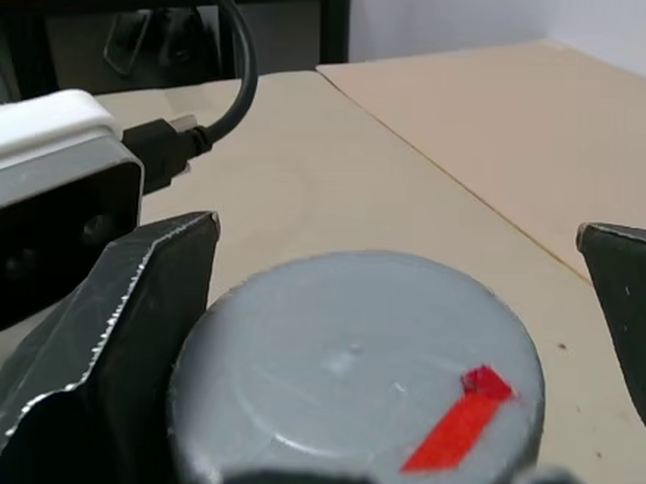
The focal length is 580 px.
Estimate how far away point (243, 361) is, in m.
0.069
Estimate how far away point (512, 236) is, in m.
0.415
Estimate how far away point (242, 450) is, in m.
0.061
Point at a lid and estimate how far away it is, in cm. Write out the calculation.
Position in the image: (356, 378)
Opposite edges: (185, 346), (542, 413)
Apparent size = √((542 - 185)² + (413 - 346)²) = 363 px
Actual size ≈ 4.5 cm
Depth = focal length × actual size / apparent size = 580 × 4.5 / 363 = 7.2 cm
